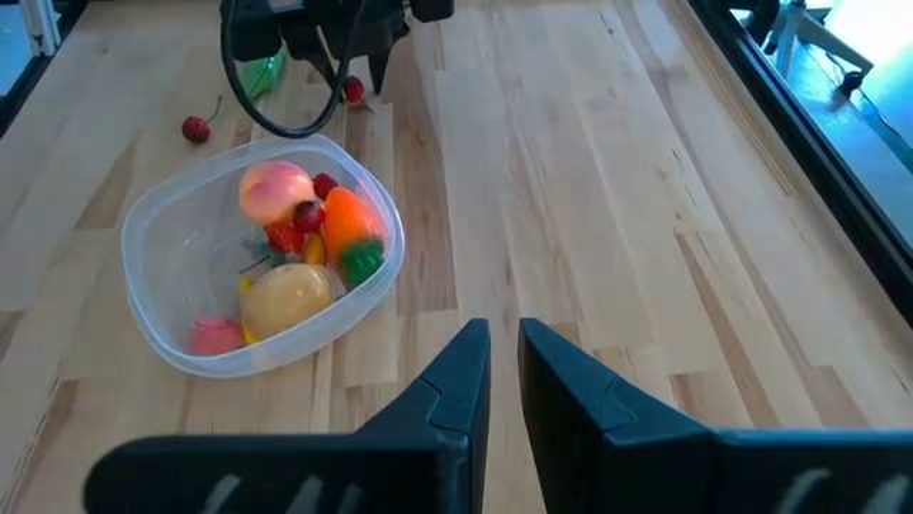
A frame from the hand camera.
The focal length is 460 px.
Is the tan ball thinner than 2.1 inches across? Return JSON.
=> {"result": true}
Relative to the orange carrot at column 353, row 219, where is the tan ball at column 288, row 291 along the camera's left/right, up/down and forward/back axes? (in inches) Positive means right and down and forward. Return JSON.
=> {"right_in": -1.2, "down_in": 1.9, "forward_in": -1.7}
